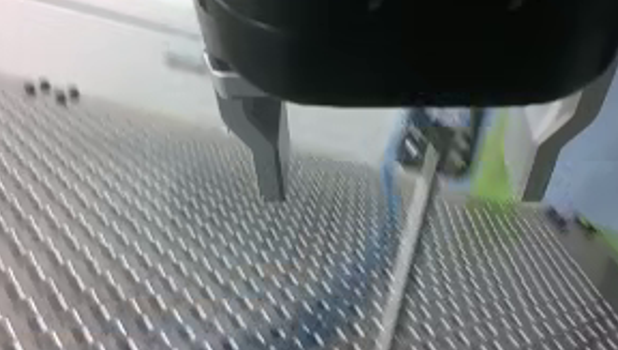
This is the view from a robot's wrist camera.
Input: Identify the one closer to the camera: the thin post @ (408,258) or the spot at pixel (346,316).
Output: the thin post @ (408,258)
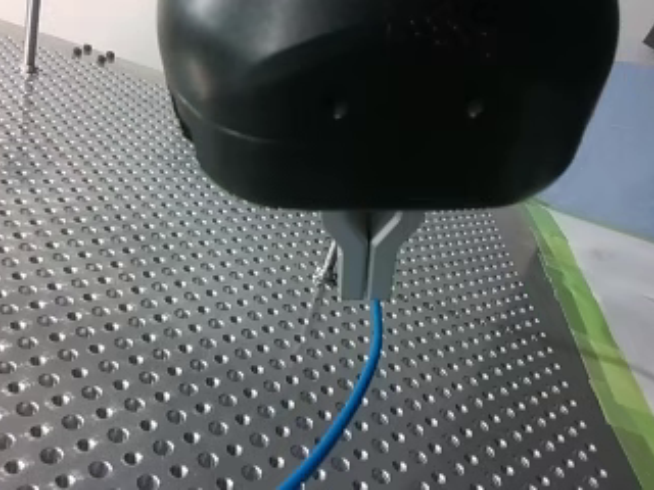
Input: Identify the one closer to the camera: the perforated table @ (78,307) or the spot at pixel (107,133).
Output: the perforated table @ (78,307)
